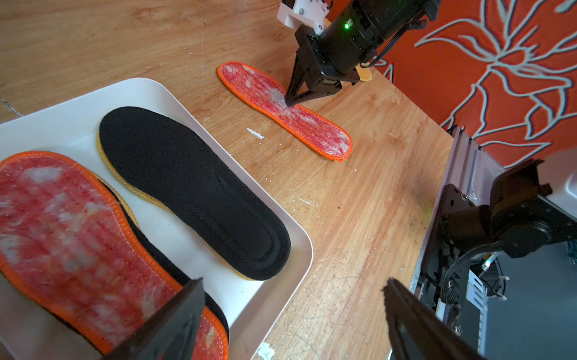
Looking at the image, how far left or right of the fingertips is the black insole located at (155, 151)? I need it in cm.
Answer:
left by 14.3 cm
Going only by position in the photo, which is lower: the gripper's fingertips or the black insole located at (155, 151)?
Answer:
the gripper's fingertips
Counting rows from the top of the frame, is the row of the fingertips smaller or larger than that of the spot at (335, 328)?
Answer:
smaller
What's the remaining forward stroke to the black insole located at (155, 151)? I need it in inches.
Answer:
5.4 in
